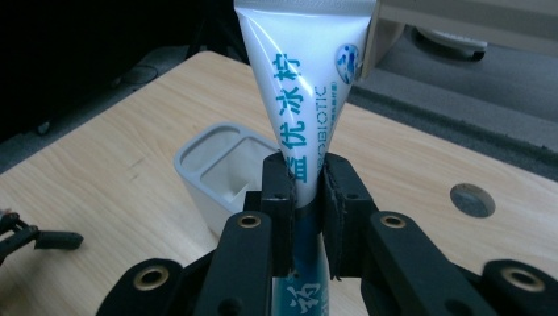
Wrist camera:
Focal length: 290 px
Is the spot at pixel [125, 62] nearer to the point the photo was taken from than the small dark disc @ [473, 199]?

no

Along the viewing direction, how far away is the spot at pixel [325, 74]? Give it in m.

roughly 0.082 metres

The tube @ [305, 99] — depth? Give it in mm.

roughly 83 millimetres

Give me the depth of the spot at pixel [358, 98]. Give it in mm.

roughly 1426 millimetres

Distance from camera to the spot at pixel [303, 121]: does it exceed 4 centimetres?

yes

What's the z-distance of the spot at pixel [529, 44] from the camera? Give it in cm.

roughly 102.5 centimetres

